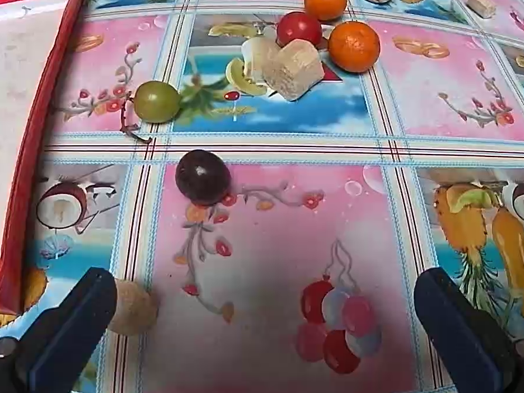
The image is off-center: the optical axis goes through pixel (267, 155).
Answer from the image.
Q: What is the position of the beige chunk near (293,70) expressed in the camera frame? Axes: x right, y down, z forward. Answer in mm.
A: (17, -57, 207)
